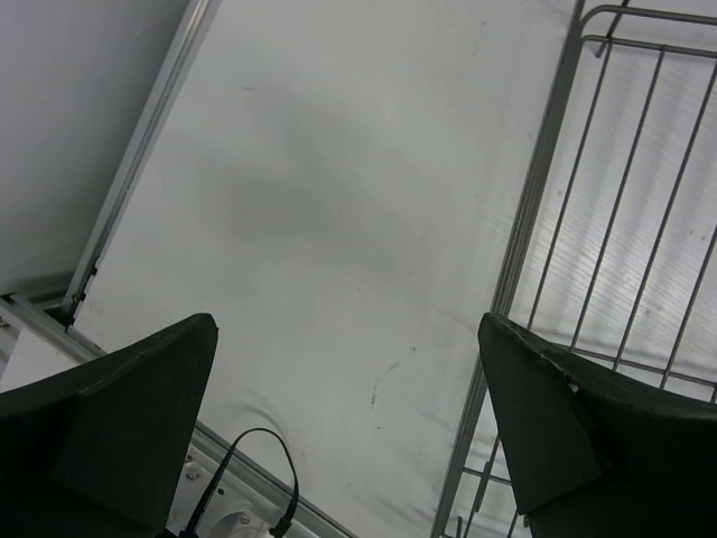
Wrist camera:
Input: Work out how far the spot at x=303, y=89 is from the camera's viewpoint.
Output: around 0.322 m
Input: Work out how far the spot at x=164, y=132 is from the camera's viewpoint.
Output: around 0.354 m
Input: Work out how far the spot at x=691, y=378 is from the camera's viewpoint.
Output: around 0.290 m
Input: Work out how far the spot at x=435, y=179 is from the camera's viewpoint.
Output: around 0.311 m
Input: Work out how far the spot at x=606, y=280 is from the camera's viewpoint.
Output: around 0.295 m
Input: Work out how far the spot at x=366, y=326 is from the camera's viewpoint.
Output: around 0.339 m
